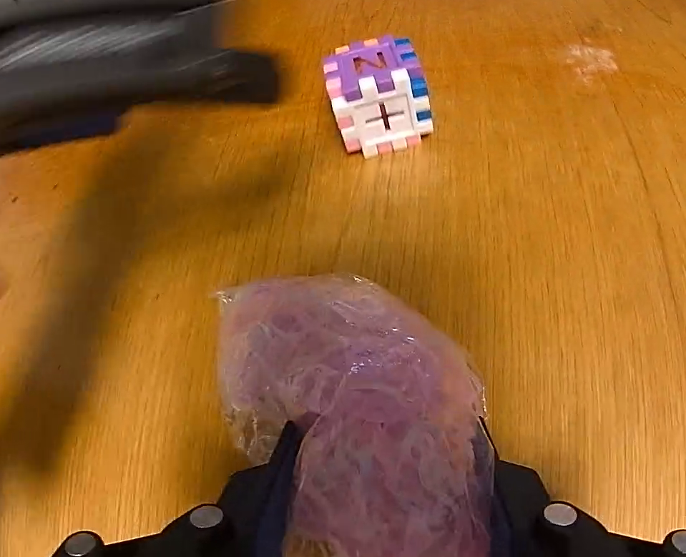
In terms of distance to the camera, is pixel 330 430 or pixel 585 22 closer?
pixel 330 430

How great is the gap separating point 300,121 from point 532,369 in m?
0.159

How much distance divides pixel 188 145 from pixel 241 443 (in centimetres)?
16.9

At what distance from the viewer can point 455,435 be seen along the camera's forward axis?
10.1 cm

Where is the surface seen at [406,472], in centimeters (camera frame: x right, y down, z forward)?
(1.5, 4.6, 9.7)

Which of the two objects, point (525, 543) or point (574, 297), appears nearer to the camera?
point (525, 543)

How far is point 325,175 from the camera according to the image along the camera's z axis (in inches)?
7.25

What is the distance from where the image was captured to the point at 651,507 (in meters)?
0.090

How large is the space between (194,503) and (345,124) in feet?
0.495

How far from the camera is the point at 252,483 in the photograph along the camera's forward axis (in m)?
0.088

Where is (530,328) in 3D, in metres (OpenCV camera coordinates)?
(0.058, 0.015, 0.128)

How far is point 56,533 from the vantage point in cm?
13.5

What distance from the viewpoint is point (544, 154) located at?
6.33 inches

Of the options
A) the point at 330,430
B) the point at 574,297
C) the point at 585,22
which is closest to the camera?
the point at 330,430

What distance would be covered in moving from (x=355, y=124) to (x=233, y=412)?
0.117 metres

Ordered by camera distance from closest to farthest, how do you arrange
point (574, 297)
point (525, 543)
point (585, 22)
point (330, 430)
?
1. point (525, 543)
2. point (330, 430)
3. point (574, 297)
4. point (585, 22)

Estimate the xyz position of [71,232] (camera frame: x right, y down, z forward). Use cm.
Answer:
(-16.3, -3.1, 22.7)

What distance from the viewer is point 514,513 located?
0.073 meters

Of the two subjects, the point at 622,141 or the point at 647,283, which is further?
the point at 622,141

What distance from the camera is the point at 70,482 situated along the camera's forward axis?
145mm

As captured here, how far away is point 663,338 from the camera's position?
0.371 ft

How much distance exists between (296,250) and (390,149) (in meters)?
0.059

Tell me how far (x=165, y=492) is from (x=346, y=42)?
0.822 ft
